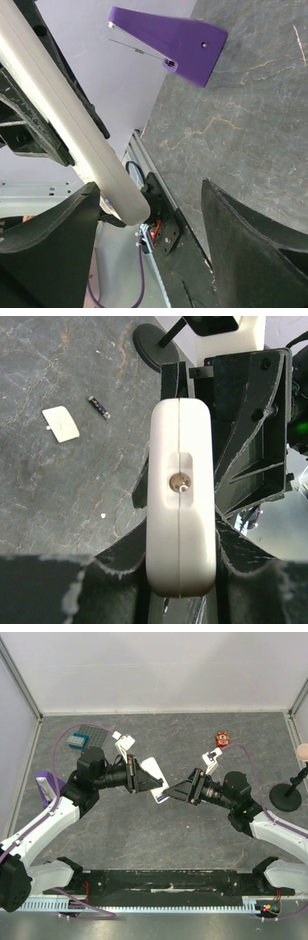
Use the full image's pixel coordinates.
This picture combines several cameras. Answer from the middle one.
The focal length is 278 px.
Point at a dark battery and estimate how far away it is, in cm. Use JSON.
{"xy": [98, 407], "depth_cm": 43.7}
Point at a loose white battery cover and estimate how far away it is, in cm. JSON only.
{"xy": [61, 424], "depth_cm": 38.3}
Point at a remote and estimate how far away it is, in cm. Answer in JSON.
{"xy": [181, 528], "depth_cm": 6.9}
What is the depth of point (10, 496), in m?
0.31
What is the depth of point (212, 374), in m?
0.22
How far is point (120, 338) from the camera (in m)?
0.53
